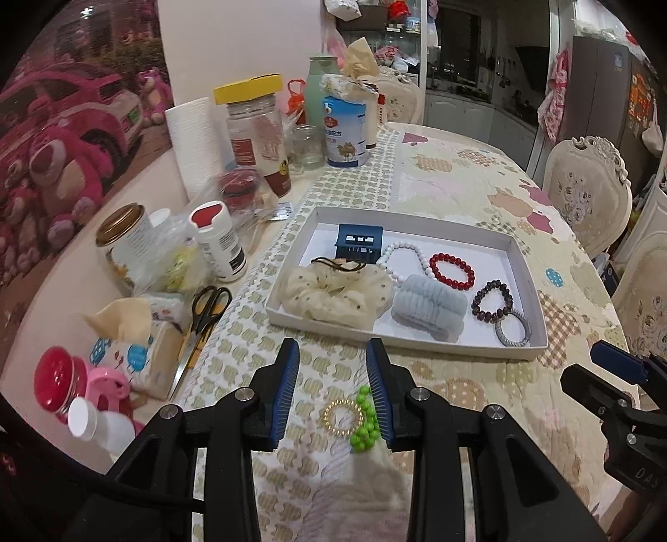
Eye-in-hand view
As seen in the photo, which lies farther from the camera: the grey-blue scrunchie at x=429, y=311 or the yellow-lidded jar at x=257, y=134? My answer is the yellow-lidded jar.
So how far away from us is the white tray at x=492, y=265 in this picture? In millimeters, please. Depth: 341 mm.
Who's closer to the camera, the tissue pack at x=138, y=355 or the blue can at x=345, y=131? The closer one is the tissue pack.
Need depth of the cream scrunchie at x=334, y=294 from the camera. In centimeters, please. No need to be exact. It's roughly 28 cm from the lens.
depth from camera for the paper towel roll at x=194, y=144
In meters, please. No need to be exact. Its depth is about 0.34 m.
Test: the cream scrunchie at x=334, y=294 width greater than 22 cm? No.
